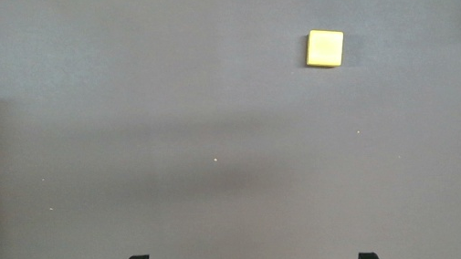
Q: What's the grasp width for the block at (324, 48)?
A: 56 millimetres.
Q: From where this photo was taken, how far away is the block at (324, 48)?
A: 531 millimetres.
